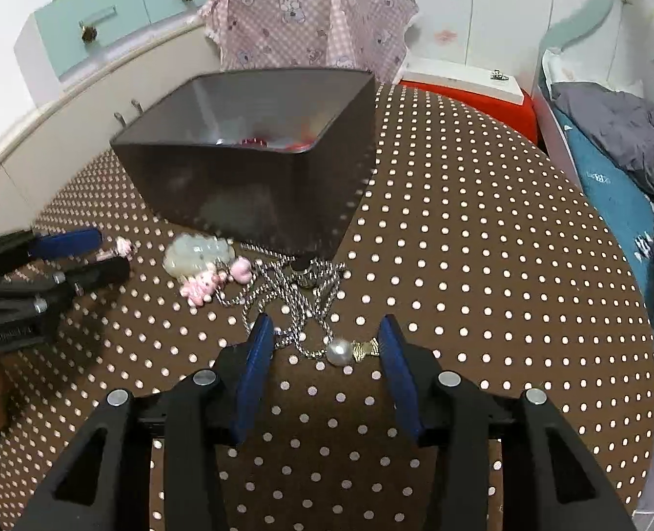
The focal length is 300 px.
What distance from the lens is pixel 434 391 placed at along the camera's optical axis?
0.07m

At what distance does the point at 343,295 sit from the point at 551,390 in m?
0.11

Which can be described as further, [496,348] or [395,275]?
[395,275]

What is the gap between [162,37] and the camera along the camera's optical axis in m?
0.61

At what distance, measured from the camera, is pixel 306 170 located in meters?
0.11

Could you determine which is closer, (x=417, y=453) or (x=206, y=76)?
(x=417, y=453)

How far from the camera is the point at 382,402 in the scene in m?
0.11

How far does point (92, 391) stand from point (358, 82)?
9.10 inches

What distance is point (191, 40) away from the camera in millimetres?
696

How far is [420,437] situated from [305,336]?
7.5 cm

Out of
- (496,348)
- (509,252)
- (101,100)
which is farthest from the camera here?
(101,100)

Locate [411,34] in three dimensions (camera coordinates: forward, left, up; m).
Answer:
(1.124, -0.425, 1.132)

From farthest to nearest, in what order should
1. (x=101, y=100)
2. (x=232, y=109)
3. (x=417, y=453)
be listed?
(x=101, y=100) → (x=232, y=109) → (x=417, y=453)

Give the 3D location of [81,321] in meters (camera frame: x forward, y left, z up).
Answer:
(0.143, 0.156, -0.039)

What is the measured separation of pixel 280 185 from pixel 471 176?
0.14 metres

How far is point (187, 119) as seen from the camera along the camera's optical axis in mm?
190

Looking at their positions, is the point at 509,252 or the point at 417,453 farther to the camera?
the point at 509,252

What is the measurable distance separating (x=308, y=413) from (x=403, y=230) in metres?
0.10

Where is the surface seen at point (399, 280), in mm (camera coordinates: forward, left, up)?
(144, -35, -7)

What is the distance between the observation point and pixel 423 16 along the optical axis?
1.02 metres

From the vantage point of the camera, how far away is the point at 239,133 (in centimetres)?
21.8

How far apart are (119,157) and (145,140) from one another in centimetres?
2.5

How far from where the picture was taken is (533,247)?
0.14 meters
